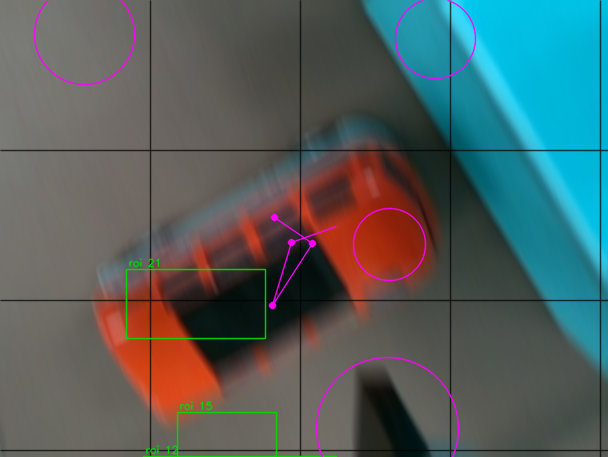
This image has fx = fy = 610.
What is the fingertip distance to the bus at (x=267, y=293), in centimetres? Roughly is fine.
4 centimeters
